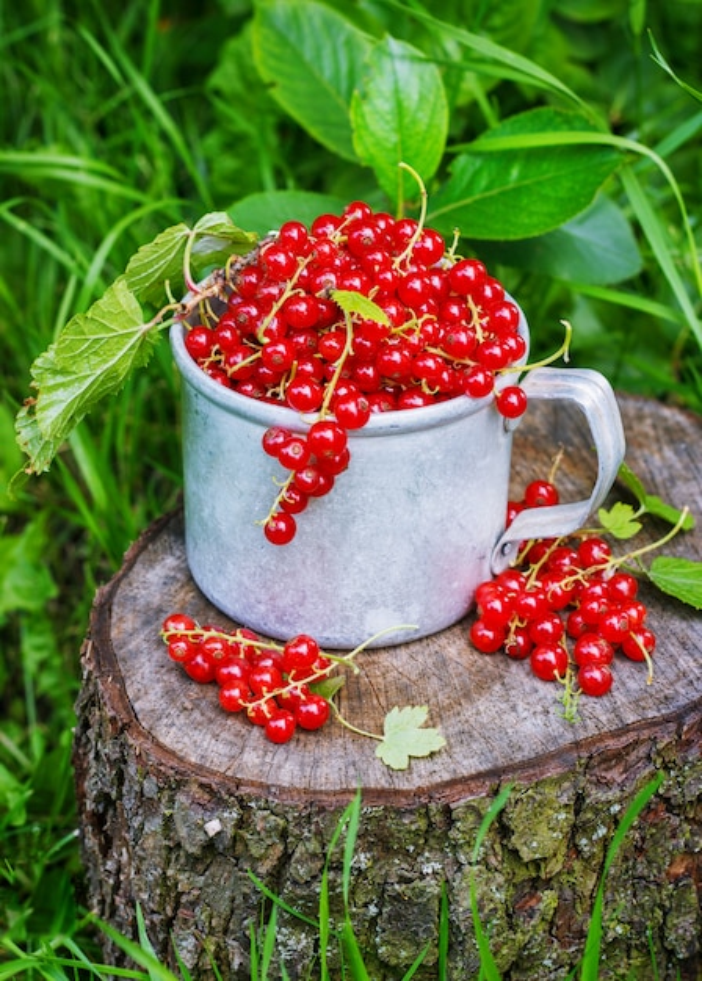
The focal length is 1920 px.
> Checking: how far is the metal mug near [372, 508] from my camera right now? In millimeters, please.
517 mm
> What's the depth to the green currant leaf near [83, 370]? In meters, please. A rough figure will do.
0.52 m
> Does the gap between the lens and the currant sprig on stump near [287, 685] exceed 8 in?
yes
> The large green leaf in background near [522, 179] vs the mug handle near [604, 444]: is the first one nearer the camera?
no
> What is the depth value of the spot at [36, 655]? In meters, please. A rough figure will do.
0.71 m
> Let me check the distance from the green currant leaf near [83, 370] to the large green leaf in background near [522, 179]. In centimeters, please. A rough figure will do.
18 cm
